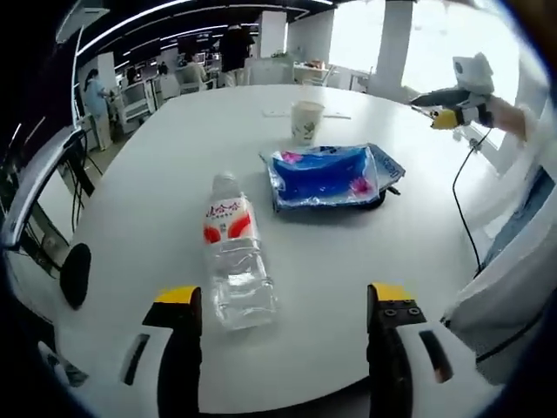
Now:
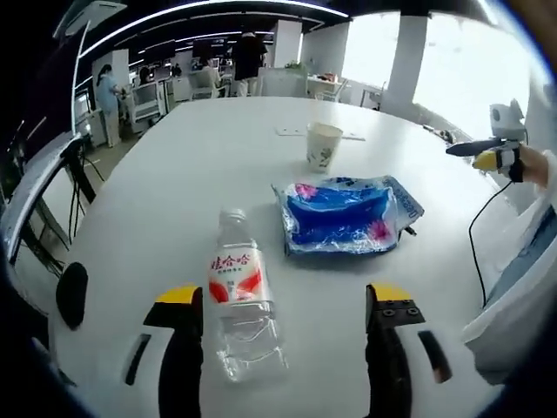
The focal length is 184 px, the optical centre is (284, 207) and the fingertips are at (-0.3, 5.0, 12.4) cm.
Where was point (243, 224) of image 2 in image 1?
[234, 185]
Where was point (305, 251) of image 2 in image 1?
[292, 205]
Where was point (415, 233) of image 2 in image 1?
[399, 193]
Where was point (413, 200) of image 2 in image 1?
[394, 162]
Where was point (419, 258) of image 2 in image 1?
[404, 216]
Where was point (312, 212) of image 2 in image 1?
[296, 171]
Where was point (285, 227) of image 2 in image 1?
[273, 186]
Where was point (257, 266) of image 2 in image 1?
[246, 211]
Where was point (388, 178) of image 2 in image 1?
[370, 145]
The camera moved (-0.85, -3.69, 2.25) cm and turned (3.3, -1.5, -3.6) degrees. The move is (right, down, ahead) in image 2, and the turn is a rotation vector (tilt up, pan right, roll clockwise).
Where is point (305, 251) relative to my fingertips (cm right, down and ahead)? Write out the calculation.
Same point in image 1: (292, 205)
Lens distortion: small
Corrected for the turn = (292, 205) rotated by (-3.3, 1.5, 3.6) degrees = (297, 216)
Parallax in y = 216 − 251 = -35 px
Pixels from centre = 216 − 207 = 9 px
Depth = (focal length × move down − pixels from centre × move ahead) / parallax = (184 × (-3.69) − 9 × 2.25) / (-35) = (-678.96 − 20.25) / (-35) = -699.21 / (-35) = 20.0 cm
Right of the camera = (x − centre x) × depth / focal length = (305 − 284) × 20.0 / 184 = 2.3 cm
Down from the camera = (y − centre y) × depth / focal length = (251 − 207) × 20.0 / 184 = 4.8 cm
Offset = (right, down, depth) − fingertips = (2.3, 4.8, 20.0) − (-0.3, 5.0, 12.4) = (2.6, -0.2, 7.6) cm
Between the fingers? no
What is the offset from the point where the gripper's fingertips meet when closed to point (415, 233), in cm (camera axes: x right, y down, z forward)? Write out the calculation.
Same point in image 1: (399, 193)
Lens distortion: too large to triangulate
Depth ≈ 22.9 cm
Right of the camera ≈ 20.1 cm
Down from the camera ≈ 4.1 cm
Offset = (right, down, depth) − fingertips = (20.1, 4.1, 22.9) − (-0.3, 5.0, 12.4) = (20.4, -0.9, 10.5) cm
Between the fingers? no
